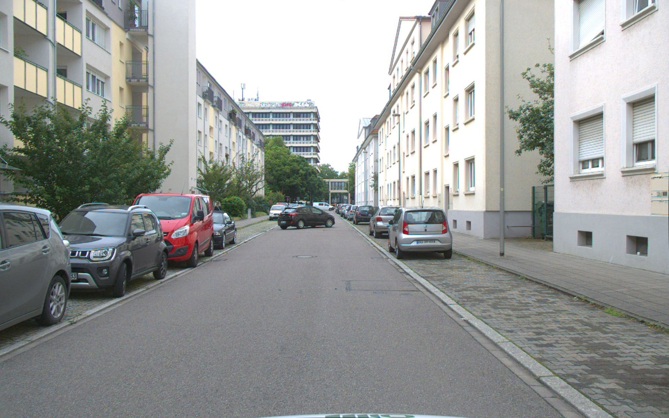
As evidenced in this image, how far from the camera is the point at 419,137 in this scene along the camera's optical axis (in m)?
37.5

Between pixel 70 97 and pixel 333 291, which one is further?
pixel 70 97

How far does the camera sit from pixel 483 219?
22624mm

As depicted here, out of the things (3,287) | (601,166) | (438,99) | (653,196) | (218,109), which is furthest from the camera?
(218,109)

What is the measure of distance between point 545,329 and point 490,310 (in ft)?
4.62

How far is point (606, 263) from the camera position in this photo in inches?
501

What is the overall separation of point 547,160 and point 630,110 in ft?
32.6

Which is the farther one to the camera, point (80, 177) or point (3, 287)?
point (80, 177)

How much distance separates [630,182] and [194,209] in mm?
10978

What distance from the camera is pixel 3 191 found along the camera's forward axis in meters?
22.9

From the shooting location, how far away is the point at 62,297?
802 cm

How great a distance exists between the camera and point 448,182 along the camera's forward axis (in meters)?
30.1

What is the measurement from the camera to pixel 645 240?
11907mm

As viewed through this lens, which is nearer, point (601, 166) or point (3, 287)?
point (3, 287)

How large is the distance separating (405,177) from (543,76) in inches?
853

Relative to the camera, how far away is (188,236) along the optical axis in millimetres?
14832

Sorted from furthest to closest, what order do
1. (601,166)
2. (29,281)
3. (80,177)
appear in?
1. (80,177)
2. (601,166)
3. (29,281)

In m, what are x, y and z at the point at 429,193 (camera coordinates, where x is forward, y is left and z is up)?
(34.54, -5.51, 0.68)

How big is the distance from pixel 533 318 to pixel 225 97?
7038 centimetres

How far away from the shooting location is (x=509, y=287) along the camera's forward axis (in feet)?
34.3

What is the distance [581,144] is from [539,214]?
7.15 metres

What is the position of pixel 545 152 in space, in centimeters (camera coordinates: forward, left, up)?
(1811, -663, 165)

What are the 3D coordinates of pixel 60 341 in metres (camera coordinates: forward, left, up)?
(6.67, 3.32, -1.54)
